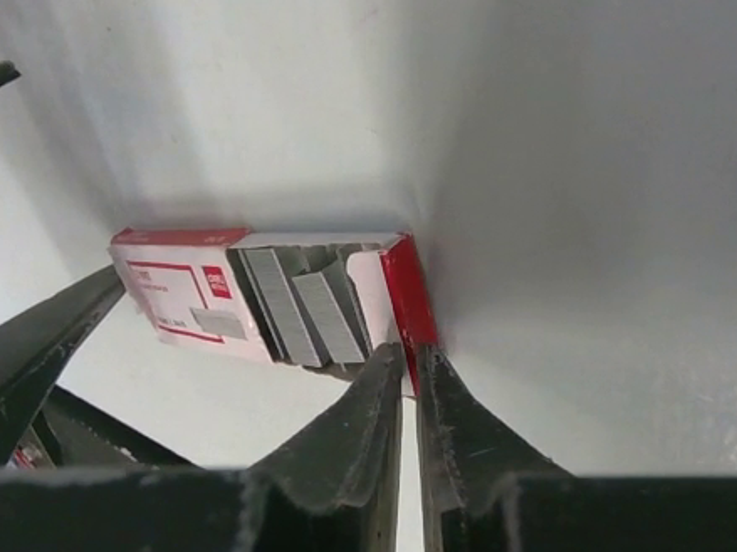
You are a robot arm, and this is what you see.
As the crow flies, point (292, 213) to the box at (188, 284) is 49 mm.
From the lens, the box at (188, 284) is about 198 mm away.
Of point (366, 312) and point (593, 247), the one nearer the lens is point (593, 247).
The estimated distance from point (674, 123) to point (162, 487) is 90 mm.
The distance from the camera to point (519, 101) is 111 mm.
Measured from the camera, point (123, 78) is 189 mm away.
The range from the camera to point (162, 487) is 35 mm.
